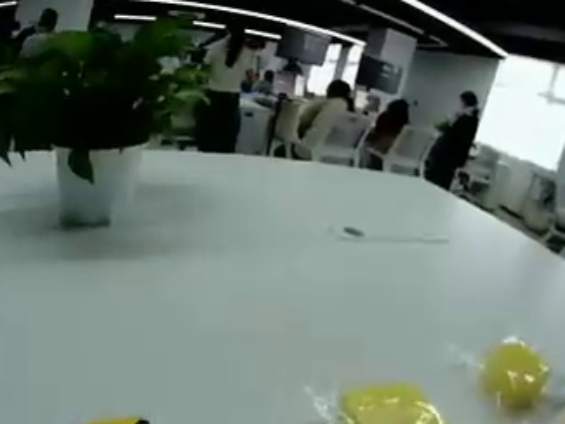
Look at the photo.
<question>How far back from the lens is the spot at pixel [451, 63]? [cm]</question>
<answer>525.2 cm</answer>
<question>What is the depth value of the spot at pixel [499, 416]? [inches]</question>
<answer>11.3 in</answer>
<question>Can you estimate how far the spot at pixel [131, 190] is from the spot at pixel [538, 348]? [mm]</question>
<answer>679 mm</answer>
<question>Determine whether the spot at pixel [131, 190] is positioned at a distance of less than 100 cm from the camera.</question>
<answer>yep</answer>
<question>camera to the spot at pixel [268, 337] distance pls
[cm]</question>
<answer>37.1 cm</answer>
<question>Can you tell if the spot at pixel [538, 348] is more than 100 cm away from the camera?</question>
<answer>nope</answer>
